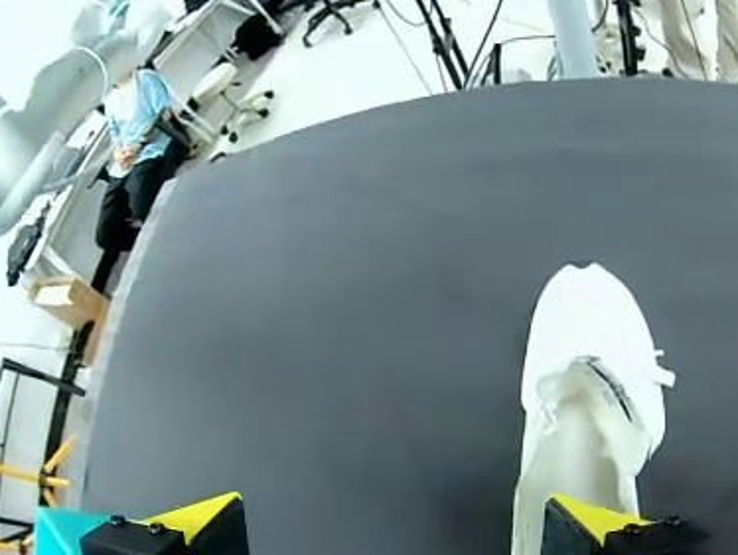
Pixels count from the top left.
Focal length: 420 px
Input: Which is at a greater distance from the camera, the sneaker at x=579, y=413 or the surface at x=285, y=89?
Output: the surface at x=285, y=89
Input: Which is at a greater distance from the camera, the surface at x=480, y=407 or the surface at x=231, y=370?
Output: the surface at x=231, y=370
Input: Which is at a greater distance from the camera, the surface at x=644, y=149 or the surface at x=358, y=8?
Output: the surface at x=358, y=8
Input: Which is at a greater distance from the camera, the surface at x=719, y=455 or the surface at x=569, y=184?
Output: the surface at x=569, y=184
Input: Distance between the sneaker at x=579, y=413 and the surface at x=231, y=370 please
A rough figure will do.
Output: around 16 in
